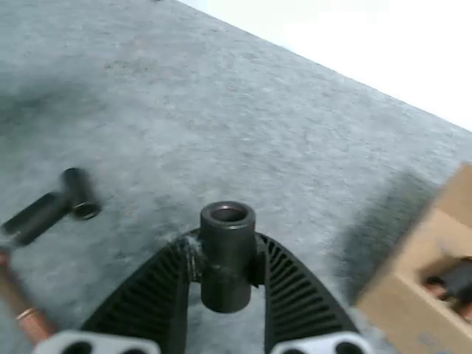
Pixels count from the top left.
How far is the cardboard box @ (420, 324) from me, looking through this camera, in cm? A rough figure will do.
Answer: The cardboard box @ (420, 324) sits about 18 cm away.
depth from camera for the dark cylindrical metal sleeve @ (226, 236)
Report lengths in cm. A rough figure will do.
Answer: 10 cm or so.
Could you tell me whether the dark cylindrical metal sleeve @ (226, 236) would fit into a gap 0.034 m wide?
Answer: Yes
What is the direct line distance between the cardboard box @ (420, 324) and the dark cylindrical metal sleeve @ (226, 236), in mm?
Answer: That's roughly 139 mm.
